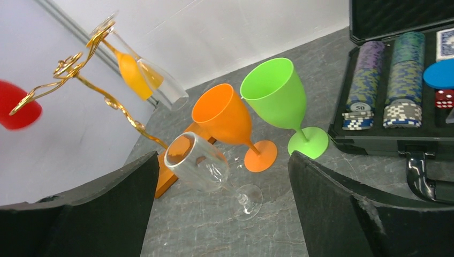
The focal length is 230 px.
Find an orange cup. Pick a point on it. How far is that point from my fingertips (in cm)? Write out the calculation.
Where the fingertips would meet: pixel (223, 155), depth ≈ 15.0 cm
Orange cup: pixel (221, 115), depth ≈ 34.1 cm
Ahead = object depth - fingertip depth = 34.1 - 15.0 = 19.1 cm
Right of the fingertips ≈ -0.5 cm
Down from the fingertips ≈ -3.7 cm
Total distance = sqrt(ahead^2 + right^2 + down^2) = sqrt(19.1^2 + (-0.5)^2 + (-3.7)^2) = 19.5 cm
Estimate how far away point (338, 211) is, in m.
0.084
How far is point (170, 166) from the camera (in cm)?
30.3
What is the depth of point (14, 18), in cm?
69.8
